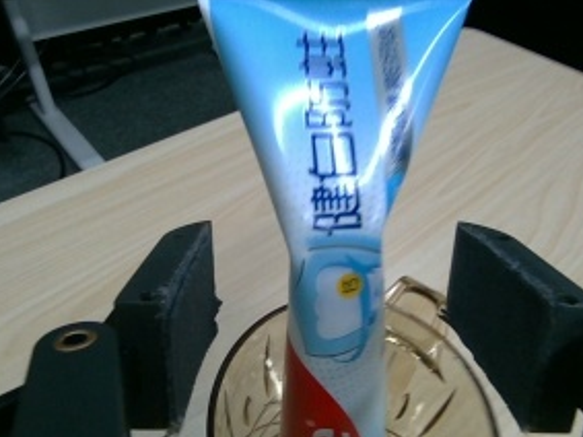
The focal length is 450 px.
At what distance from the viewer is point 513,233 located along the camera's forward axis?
1.030ft

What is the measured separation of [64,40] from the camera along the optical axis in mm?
1750

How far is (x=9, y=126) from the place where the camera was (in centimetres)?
145.9

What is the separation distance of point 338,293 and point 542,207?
31.4 cm

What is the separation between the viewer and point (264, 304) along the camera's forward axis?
0.26 meters

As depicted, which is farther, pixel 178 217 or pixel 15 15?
pixel 15 15

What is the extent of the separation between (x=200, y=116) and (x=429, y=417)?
5.030 feet

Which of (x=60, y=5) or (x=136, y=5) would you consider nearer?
(x=60, y=5)

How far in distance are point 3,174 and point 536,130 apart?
4.559ft

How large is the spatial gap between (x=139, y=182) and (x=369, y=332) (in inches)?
10.87

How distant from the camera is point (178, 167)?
338 millimetres

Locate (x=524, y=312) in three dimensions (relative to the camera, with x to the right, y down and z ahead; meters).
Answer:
(0.040, 0.016, 0.077)

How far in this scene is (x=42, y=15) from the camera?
134.5 cm

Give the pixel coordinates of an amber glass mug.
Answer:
[439, 411]

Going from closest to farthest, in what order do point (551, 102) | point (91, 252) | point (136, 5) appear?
point (91, 252) < point (551, 102) < point (136, 5)

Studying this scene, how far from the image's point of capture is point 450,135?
0.40 meters

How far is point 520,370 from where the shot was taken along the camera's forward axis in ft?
0.25

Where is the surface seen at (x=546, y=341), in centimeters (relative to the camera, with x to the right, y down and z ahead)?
(4.1, 2.0, 7.1)
